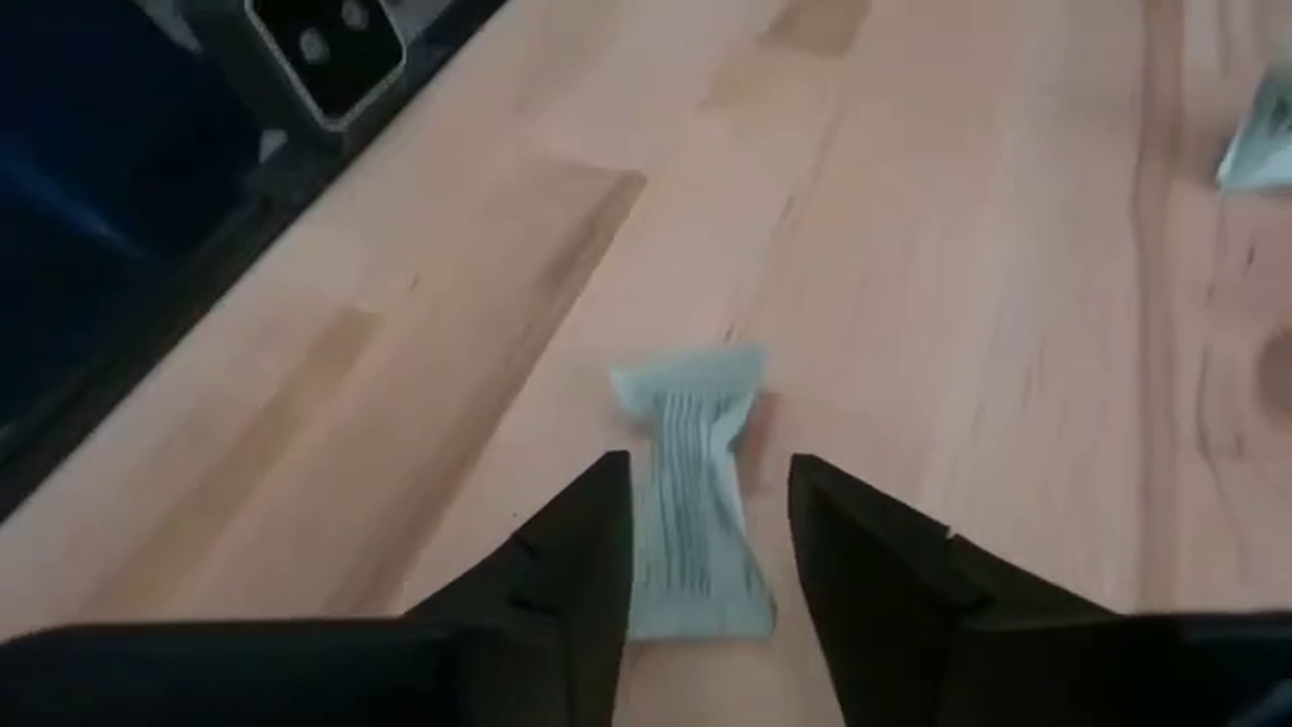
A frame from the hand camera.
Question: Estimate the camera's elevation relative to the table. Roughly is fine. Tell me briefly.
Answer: It's 136 millimeters up.

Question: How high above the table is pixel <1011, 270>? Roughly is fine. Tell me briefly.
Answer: Its height is 0 millimeters.

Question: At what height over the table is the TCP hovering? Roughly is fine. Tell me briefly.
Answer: The tips are 35 millimeters up.

